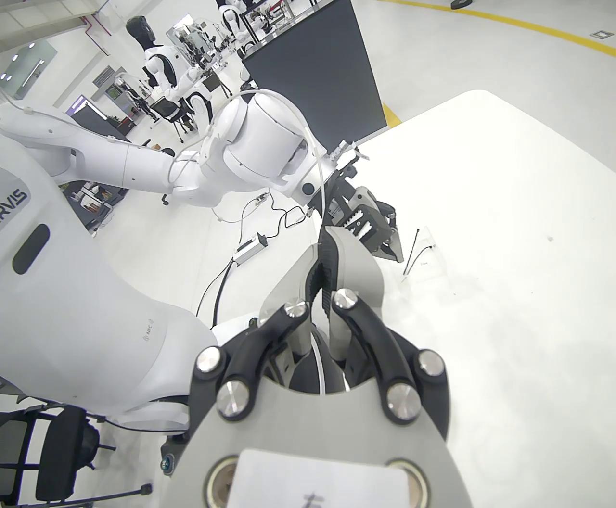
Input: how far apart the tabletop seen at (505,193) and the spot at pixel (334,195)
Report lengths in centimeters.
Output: around 39.3 centimeters
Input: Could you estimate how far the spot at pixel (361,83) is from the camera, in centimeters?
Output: around 163.4 centimeters
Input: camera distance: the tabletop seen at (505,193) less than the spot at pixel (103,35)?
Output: yes
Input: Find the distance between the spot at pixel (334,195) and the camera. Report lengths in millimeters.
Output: around 286 millimeters
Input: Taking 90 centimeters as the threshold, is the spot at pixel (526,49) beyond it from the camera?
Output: yes
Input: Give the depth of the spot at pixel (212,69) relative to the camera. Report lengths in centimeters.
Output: around 365.2 centimeters
